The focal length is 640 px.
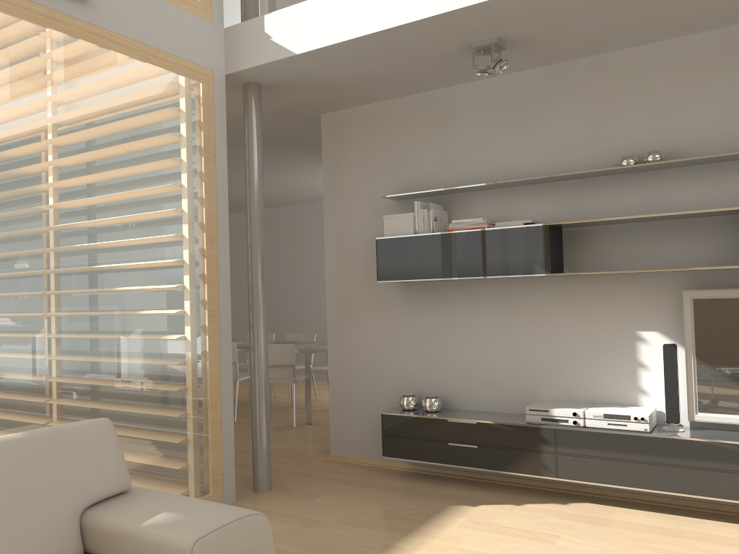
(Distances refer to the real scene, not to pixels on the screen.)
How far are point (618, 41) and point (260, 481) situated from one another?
3491 mm

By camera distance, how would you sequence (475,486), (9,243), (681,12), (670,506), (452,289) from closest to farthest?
(9,243) → (681,12) → (670,506) → (475,486) → (452,289)

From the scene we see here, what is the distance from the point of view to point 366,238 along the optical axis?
481cm

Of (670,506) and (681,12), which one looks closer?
(681,12)

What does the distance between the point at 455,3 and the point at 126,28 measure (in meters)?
1.76

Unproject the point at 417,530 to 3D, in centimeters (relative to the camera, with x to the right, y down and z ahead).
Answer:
(26, 136, 342)

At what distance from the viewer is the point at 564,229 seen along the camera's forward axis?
13.2ft

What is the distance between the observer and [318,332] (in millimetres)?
9745

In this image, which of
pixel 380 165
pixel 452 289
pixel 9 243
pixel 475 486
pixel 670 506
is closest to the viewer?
pixel 9 243

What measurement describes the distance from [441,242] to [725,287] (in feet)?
5.42

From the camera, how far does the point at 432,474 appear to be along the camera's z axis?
4470mm

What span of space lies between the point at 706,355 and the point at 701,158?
108 centimetres

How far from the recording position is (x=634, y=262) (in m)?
3.81

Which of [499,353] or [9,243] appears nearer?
[9,243]

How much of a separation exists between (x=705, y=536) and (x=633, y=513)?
418 mm

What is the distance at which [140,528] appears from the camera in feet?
6.58

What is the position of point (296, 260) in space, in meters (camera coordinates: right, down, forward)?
(-1.13, -0.25, 9.97)

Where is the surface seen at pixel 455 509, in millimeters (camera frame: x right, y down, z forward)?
(504, 1359, 3737)

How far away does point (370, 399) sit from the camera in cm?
478

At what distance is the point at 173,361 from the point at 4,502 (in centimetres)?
170

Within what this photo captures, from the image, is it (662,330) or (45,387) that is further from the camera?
(662,330)

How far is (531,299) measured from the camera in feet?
13.6

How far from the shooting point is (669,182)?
3.72 meters
